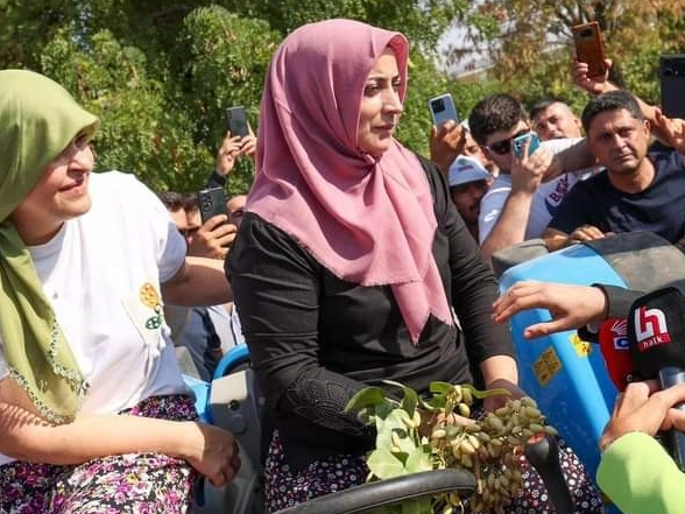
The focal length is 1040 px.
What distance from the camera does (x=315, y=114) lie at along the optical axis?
8.92 ft

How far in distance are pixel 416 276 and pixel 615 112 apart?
2.01 meters

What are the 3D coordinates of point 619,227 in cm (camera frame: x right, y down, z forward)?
(112, -12, 414)

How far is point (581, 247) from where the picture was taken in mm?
2773

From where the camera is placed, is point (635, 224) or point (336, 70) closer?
point (336, 70)

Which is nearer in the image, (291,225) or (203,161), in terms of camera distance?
(291,225)

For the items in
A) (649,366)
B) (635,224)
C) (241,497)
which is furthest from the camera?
(635,224)

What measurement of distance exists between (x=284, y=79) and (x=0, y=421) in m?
1.11

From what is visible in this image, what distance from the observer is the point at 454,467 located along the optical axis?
210 cm

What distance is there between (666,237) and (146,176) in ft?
13.5

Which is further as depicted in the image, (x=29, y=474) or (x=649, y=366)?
(x=29, y=474)

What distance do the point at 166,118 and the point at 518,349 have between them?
16.0ft

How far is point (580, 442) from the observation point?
248 cm

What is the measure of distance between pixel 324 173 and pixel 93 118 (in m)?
0.59

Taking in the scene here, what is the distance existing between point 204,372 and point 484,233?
4.49 ft

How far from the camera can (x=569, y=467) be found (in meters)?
2.36

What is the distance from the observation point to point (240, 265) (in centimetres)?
260

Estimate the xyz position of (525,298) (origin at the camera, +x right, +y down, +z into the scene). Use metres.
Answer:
(0.41, 0.09, 2.31)

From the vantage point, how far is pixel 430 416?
229cm

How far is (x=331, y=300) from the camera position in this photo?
261cm

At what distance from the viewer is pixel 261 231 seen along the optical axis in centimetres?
258

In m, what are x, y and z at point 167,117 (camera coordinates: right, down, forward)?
(-1.20, -0.96, 7.21)

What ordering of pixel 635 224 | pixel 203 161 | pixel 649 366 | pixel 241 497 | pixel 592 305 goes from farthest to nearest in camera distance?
pixel 203 161 → pixel 635 224 → pixel 241 497 → pixel 592 305 → pixel 649 366
